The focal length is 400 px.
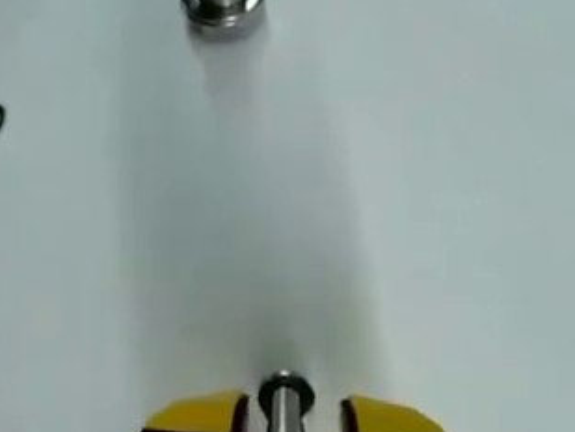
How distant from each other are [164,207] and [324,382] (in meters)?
0.087

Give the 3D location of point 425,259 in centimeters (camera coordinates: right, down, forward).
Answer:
(5.1, 1.6, 13.9)

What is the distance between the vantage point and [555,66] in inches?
6.20

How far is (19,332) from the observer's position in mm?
133

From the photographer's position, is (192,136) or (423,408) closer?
(423,408)

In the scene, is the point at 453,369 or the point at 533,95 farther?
the point at 533,95

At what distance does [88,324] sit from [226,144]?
0.088 m

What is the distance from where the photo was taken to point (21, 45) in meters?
0.160

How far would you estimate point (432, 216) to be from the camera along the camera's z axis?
5.60 inches

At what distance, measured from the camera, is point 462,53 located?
15.7 centimetres

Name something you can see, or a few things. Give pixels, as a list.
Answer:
- small bolt (283, 429)

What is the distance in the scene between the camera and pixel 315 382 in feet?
0.429

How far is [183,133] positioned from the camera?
14.9 cm

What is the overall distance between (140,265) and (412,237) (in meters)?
0.101

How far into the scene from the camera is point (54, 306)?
0.135 meters

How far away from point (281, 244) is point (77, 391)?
0.330 ft

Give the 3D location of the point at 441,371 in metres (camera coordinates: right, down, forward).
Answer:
(0.058, 0.057, 0.131)
